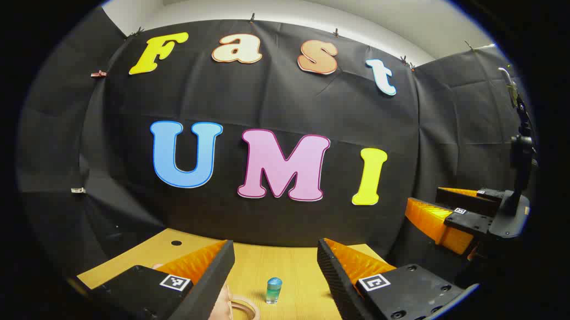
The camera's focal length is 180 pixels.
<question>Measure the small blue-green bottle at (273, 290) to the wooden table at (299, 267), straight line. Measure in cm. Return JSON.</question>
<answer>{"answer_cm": 29.2}</answer>
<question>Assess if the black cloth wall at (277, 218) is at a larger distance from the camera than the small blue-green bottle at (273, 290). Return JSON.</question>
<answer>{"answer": true}</answer>
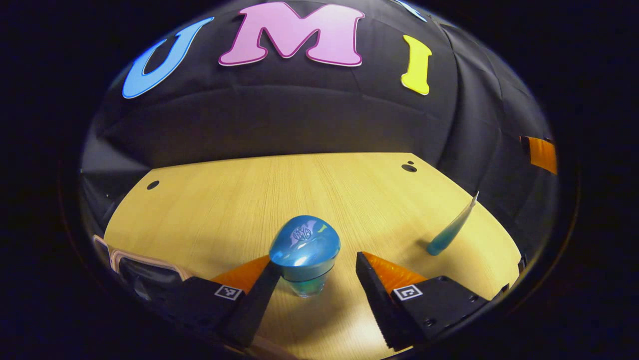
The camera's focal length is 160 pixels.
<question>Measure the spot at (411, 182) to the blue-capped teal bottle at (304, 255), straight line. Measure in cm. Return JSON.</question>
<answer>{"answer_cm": 40.8}</answer>
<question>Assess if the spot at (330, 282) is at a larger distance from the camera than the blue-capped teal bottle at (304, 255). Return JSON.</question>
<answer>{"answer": true}</answer>
